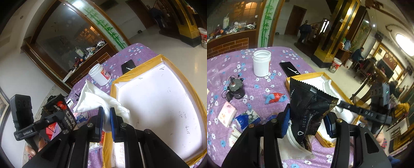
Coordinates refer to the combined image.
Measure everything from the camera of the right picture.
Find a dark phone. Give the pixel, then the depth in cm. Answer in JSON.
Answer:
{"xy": [289, 69], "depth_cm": 42.2}

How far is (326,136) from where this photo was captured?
224 mm

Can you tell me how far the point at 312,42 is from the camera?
295.9 cm

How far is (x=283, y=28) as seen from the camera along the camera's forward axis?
11.872ft

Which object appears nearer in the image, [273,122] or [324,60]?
[273,122]

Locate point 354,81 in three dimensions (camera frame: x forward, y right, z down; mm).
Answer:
(2561, 1778, -121)

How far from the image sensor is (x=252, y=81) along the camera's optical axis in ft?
0.939

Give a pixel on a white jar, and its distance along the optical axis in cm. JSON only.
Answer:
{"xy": [262, 63], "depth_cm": 27.6}

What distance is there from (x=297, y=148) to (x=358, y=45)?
4.467 meters

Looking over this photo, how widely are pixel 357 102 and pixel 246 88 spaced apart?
112.5cm

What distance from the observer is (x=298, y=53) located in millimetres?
2536

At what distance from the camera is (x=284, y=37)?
11.977 ft

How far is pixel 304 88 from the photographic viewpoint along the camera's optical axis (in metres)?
0.092

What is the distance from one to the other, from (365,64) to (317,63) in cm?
184.7

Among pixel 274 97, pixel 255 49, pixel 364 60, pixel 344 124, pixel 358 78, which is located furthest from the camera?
pixel 358 78

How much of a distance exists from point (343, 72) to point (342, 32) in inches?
57.61

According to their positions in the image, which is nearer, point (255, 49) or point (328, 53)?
point (255, 49)

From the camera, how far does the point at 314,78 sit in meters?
0.411

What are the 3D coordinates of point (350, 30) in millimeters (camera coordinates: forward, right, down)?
(2049, 1599, -1975)

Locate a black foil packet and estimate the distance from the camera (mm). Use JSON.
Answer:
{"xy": [310, 103], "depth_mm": 88}
